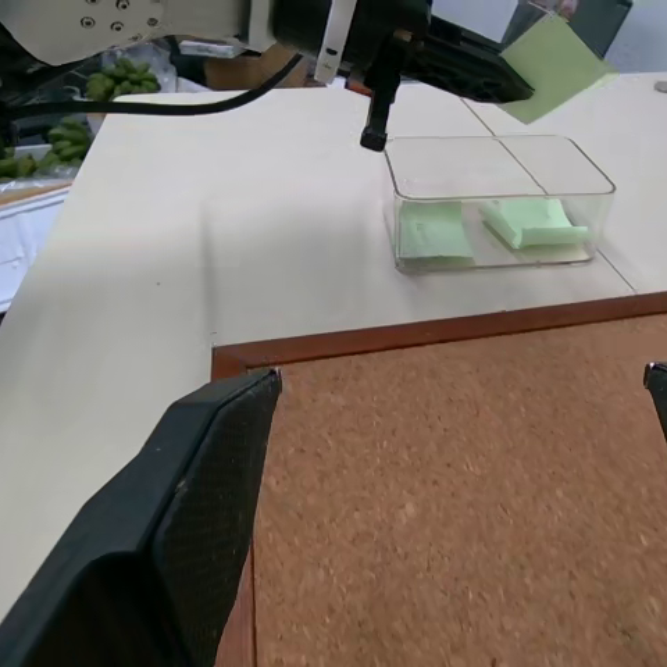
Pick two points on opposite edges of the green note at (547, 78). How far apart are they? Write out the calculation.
Physical size ~ 3.9 cm
Edge pixels: (516, 42), (566, 100)
Size in the image = sqrt((566 - 516)**2 + (100 - 42)**2) = 77 px
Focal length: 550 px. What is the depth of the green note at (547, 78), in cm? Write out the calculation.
Depth = focal length * physical size / size in the image = 550 * 3.9 / 77 = 27.9 cm
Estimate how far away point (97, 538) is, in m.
0.056
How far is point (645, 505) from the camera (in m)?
0.223
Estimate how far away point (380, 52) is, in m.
0.260
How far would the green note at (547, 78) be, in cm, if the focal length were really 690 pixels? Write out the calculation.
Depth = focal length * physical size / size in the image = 690 * 3.9 / 77 = 34.9 cm
